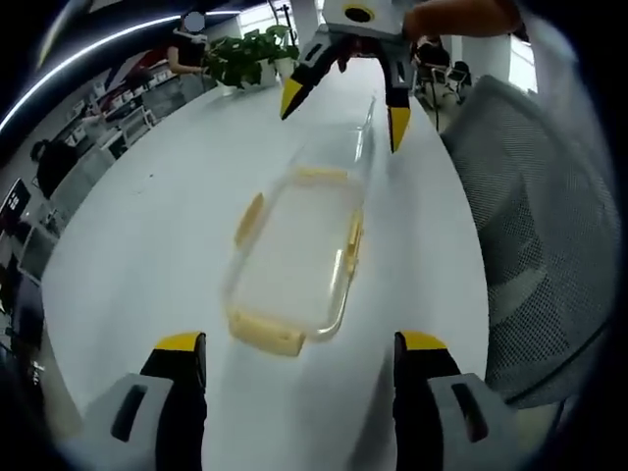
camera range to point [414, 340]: 90 millimeters
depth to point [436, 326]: 137 millimeters
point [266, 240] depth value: 209 millimeters
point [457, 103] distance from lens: 2335 millimeters
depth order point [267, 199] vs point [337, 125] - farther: Point [337, 125]
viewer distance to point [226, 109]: 551 millimeters
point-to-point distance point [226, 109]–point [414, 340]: 742 millimeters
